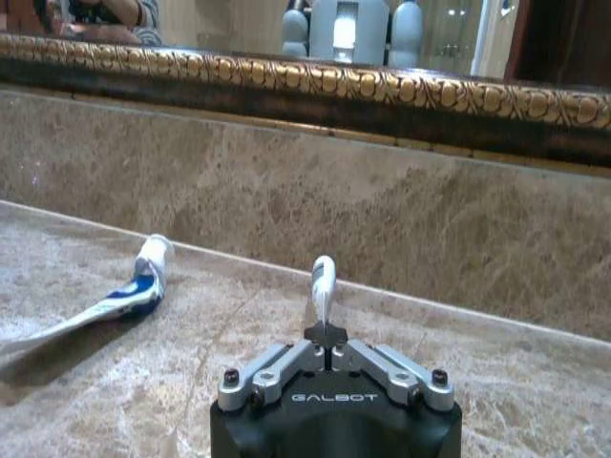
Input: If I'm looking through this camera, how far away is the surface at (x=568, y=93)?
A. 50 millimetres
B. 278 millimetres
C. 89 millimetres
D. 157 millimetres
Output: B
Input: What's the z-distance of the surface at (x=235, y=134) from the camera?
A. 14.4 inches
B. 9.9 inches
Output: A
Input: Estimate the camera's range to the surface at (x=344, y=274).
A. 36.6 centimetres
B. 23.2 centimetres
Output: A
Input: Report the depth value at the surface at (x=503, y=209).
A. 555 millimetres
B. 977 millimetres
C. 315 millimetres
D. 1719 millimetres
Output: C
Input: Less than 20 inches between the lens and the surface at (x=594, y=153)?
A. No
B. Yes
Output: B
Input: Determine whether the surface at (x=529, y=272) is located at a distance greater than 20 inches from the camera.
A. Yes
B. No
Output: B
